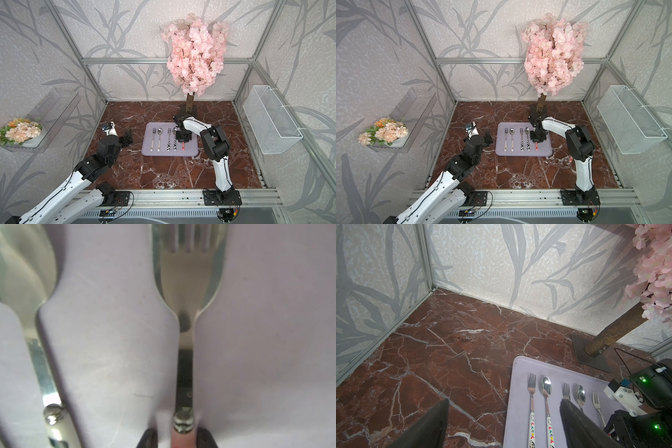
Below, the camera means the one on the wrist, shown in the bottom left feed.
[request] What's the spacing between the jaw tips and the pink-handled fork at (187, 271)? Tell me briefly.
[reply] The pink-handled fork at (187, 271) lies roughly 7.6 centimeters from the fingertips.
